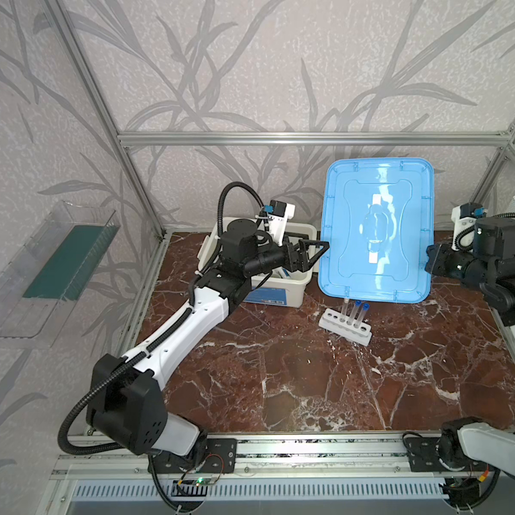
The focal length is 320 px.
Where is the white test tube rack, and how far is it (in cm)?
(359, 331), 92.4 cm
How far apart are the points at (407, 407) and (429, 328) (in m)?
0.263
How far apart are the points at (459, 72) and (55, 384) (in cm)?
130.0
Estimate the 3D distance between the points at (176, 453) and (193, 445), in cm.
4.1
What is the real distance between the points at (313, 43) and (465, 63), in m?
0.407
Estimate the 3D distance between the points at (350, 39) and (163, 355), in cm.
83.5
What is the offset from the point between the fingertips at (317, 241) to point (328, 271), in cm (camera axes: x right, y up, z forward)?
2.9, -7.1, 1.8
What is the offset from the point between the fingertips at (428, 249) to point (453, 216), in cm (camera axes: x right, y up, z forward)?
1.4, 6.3, -8.5
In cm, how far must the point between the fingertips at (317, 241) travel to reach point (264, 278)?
14.9
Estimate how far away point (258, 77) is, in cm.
85.9
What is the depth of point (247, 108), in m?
0.924
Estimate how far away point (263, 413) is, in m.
0.826
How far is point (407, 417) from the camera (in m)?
0.818
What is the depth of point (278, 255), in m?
0.666
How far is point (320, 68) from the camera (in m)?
0.843
